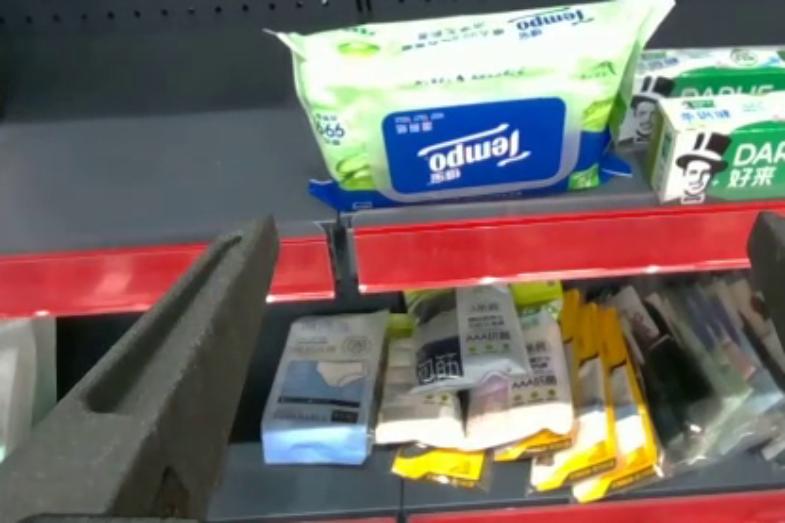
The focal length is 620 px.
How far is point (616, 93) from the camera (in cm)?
34.3
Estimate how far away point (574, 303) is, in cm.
83.7
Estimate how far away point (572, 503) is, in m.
0.74
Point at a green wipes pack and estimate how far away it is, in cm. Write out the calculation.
Location: (461, 104)
Opposite edges: (311, 125), (630, 89)
Size in pixels = √((630 − 311)² + (125 − 89)²) = 321 px
Real size ≈ 17.7 cm
Depth = focal length × real size / size in pixels = 620 × 17.7 / 321 = 34.2 cm
